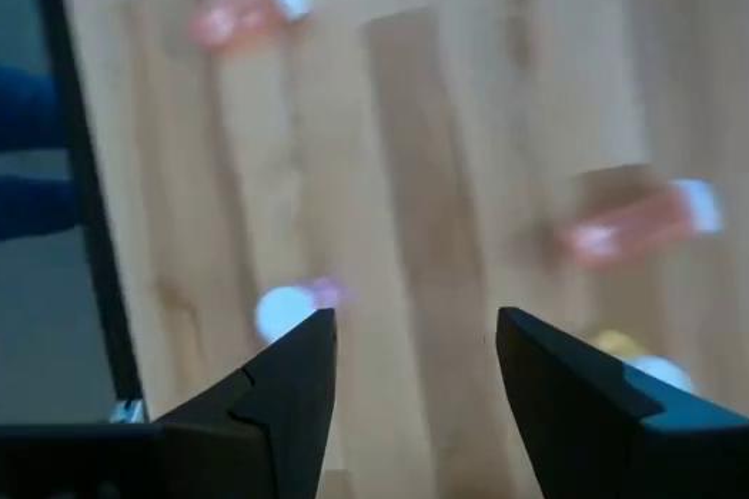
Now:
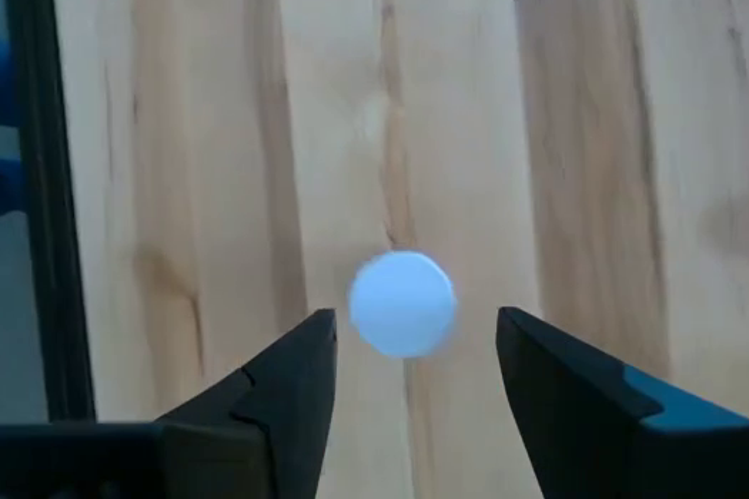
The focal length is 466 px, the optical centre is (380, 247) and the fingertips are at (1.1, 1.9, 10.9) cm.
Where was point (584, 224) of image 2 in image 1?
[430, 248]
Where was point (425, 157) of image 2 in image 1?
[326, 210]
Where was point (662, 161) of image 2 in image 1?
[479, 205]
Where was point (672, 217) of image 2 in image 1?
[487, 240]
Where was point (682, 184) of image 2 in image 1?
[492, 219]
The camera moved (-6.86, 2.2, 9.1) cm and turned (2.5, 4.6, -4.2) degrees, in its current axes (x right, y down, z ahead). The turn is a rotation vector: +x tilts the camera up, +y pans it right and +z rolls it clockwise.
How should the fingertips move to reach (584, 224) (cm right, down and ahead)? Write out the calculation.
Same point in image 1: (430, 248)
Lens distortion: small
Corrected for the turn = (430, 248) rotated by (-2.5, -4.6, 4.2) degrees = (392, 271)
Shift in x = 392 - 584 = -192 px
Pixels from centre = 392 - 380 = 12 px
Depth = (focal length * move right - pixels from centre * move ahead) / shift = (466 * (-6.86) - 12 * 9.1) / (-192) = (-3196.76 - 109.2) / (-192) = -3305.96 / (-192) = 17.2 cm
Right of the camera = (x - centre x) * depth / focal length = (584 - 380) * 17.2 / 466 = 7.5 cm
Down from the camera = (y - centre y) * depth / focal length = (224 - 247) * 17.2 / 466 = -0.8 cm
From the fingertips = (right, down, depth) - fingertips = (7.5, -0.8, 17.2) - (1.1, 1.9, 10.9) = (6.4, -2.7, 6.3) cm
Between the fingers? no
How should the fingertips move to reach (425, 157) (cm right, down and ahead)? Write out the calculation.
Same point in image 1: (326, 210)
Lens distortion: small
Corrected for the turn = (326, 210) rotated by (-2.5, -4.6, 4.2) degrees = (290, 225)
Shift in x = 290 - 425 = -135 px
Pixels from centre = 290 - 380 = -90 px
Depth = (focal length * move right - pixels from centre * move ahead) / shift = (466 * (-6.86) - (-90) * 9.1) / (-135) = (-3196.76 - (-819)) / (-135) = -2377.76 / (-135) = 17.6 cm
Right of the camera = (x - centre x) * depth / focal length = (425 - 380) * 17.6 / 466 = 1.7 cm
Down from the camera = (y - centre y) * depth / focal length = (157 - 247) * 17.6 / 466 = -3.4 cm
From the fingertips = (right, down, depth) - fingertips = (1.7, -3.4, 17.6) - (1.1, 1.9, 10.9) = (0.6, -5.3, 6.7) cm
Between the fingers? no
